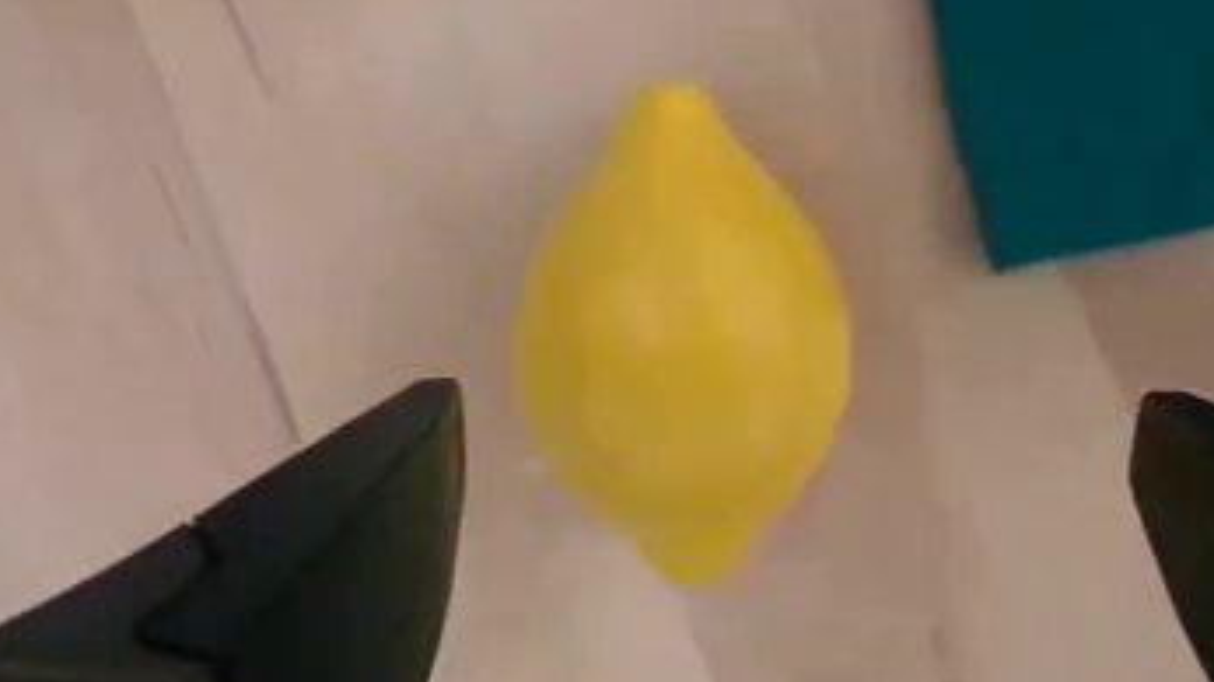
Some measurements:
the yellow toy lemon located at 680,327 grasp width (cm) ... 4.5
